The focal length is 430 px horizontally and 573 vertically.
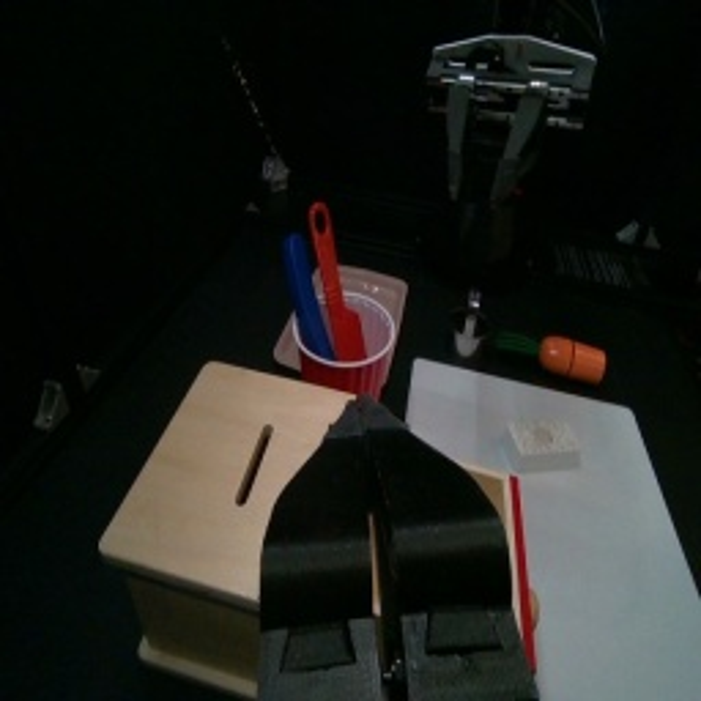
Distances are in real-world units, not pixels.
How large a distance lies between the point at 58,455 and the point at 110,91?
0.320m

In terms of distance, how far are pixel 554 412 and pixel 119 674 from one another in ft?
1.627

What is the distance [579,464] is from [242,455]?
371mm

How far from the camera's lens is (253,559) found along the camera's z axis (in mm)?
264

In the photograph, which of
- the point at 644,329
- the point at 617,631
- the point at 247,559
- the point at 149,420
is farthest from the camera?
the point at 644,329

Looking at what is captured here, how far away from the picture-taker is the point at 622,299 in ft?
2.339

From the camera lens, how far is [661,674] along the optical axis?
34.5cm

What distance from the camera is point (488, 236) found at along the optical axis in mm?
706

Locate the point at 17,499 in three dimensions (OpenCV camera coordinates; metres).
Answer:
(-0.322, 0.106, 0.410)

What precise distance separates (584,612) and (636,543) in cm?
9.4

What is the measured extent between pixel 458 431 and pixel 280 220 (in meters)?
0.511

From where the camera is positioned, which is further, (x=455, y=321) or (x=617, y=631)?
(x=455, y=321)

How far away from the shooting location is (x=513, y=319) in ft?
2.185

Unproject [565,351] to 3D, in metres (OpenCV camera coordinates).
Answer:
(0.280, -0.002, 0.561)

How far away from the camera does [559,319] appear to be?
26.40 inches

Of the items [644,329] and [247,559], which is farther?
[644,329]

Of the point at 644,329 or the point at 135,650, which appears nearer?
the point at 135,650

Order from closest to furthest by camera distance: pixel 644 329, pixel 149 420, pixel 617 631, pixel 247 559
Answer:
pixel 247 559 < pixel 617 631 < pixel 149 420 < pixel 644 329

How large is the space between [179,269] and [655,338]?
29.35 inches

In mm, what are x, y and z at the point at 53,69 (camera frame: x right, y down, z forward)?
(-301, -215, 429)

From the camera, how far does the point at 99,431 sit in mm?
473

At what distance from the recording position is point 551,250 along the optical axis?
817 millimetres

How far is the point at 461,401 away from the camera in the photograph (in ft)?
1.757
